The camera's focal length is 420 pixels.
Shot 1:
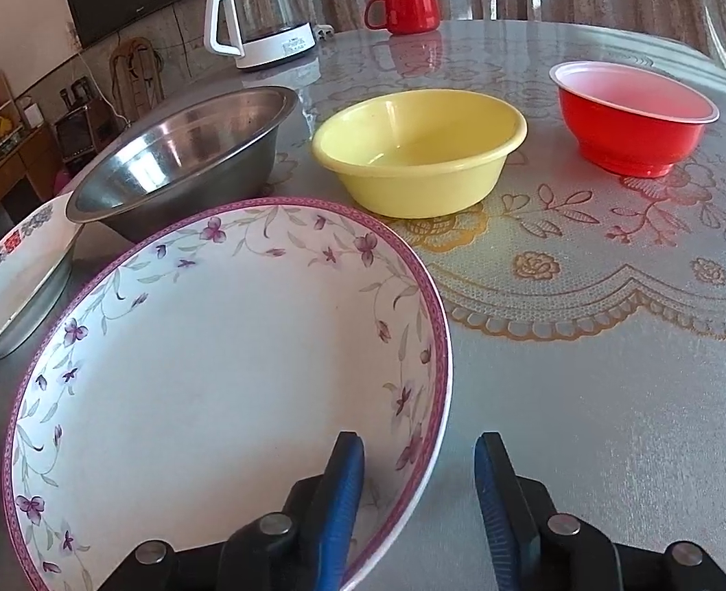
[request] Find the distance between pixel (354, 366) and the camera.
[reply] 15.6 cm
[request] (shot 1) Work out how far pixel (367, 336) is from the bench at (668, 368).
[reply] 12.1 cm
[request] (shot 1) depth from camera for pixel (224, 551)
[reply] 6.5 cm
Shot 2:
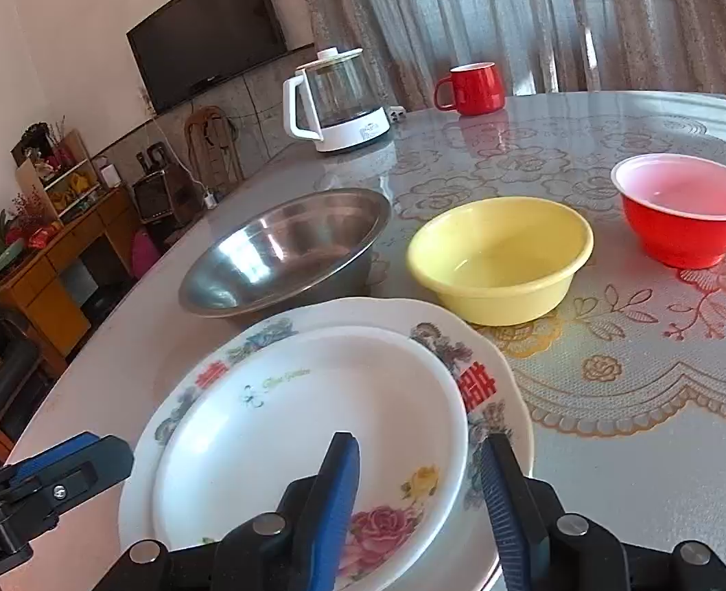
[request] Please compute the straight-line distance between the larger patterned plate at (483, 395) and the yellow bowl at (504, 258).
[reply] 15.5 cm
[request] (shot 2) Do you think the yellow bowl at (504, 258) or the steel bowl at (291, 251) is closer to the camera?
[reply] the yellow bowl
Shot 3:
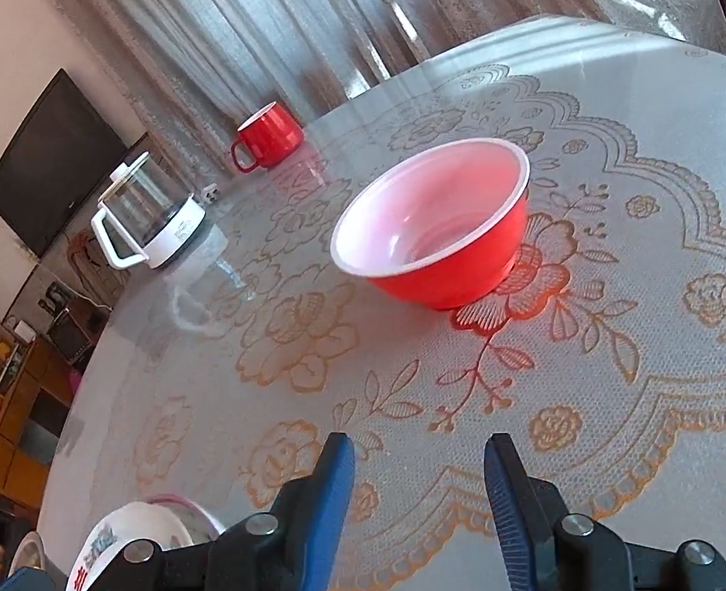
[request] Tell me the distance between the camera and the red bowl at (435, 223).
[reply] 26.6 cm
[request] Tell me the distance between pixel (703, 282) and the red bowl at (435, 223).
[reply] 16.6 cm
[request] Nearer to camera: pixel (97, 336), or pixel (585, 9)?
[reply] pixel (585, 9)
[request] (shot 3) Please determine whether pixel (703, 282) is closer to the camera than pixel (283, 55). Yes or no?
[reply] yes
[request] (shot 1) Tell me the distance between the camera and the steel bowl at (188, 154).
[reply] 30.8 cm
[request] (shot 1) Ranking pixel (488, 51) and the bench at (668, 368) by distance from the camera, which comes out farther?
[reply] pixel (488, 51)
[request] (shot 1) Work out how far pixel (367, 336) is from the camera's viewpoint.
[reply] 16.1 cm
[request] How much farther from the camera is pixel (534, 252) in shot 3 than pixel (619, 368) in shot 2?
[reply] 3.3 cm
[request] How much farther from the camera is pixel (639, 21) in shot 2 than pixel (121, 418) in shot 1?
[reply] 98.2 cm
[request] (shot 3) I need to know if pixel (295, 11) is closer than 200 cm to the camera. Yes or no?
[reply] yes
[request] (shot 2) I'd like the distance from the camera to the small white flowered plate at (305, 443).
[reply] 20.3 cm
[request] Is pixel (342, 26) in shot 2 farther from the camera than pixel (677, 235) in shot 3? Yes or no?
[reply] yes
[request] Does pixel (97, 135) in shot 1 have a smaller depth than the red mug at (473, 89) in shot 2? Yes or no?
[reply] no
